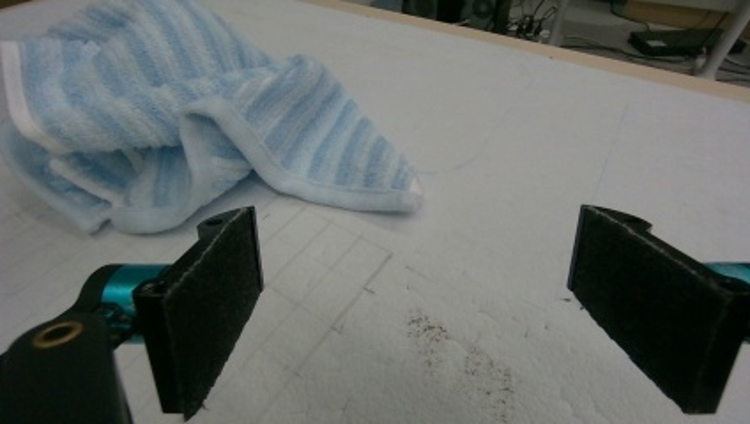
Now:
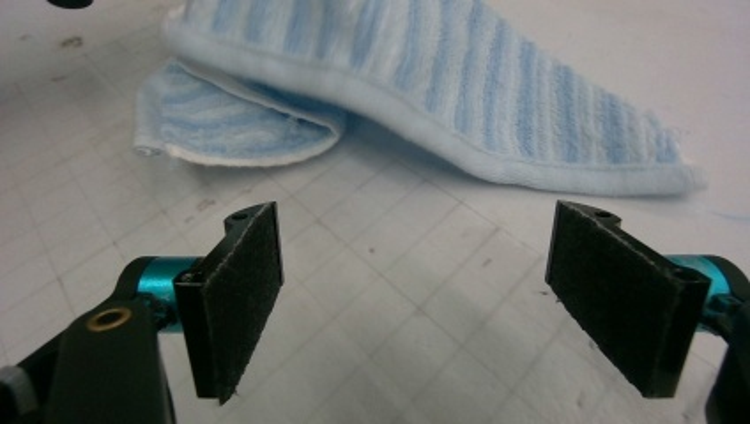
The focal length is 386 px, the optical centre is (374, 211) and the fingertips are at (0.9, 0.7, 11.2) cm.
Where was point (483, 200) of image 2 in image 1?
[274, 206]
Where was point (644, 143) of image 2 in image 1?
[388, 175]
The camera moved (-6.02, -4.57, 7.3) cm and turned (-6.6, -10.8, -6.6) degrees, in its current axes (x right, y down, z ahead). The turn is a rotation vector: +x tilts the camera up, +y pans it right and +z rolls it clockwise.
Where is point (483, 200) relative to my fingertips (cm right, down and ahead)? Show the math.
Same point in image 1: (274, 206)
Lens distortion: small
With the camera's turn undone = (274, 206) rotated by (6.6, 10.8, 6.6) degrees = (352, 155)
Parallax in x = 352 - 483 = -131 px
Pixels from centre = 352 - 374 = -22 px
Depth = (focal length · move right - pixels from centre · move ahead) / parallax = (386 · (-6.02) - (-22) · 7.3) / (-131) = (-2323.72 - (-160.6)) / (-131) = -2163.12 / (-131) = 16.5 cm
Right of the camera = (x - centre x) · depth / focal length = (483 - 374) · 16.5 / 386 = 4.7 cm
Down from the camera = (y - centre y) · depth / focal length = (200 - 211) · 16.5 / 386 = -0.5 cm
Offset = (right, down, depth) - fingertips = (4.7, -0.5, 16.5) - (0.9, 0.7, 11.2) = (3.8, -1.2, 5.3) cm
Between the fingers? no
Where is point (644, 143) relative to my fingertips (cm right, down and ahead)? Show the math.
Same point in image 1: (388, 175)
Lens distortion: small
With the camera's turn undone = (388, 175) rotated by (6.6, 10.8, 6.6) degrees = (470, 134)
Parallax in x = 470 - 644 = -174 px
Pixels from centre = 470 - 374 = 96 px
Depth = (focal length · move right - pixels from centre · move ahead) / parallax = (386 · (-6.02) - 96 · 7.3) / (-174) = (-2323.72 - 700.8) / (-174) = -3024.52 / (-174) = 17.4 cm
Right of the camera = (x - centre x) · depth / focal length = (644 - 374) · 17.4 / 386 = 12.2 cm
Down from the camera = (y - centre y) · depth / focal length = (143 - 211) · 17.4 / 386 = -3.1 cm
Offset = (right, down, depth) - fingertips = (12.2, -3.1, 17.4) - (0.9, 0.7, 11.2) = (11.3, -3.8, 6.2) cm
Between the fingers? no
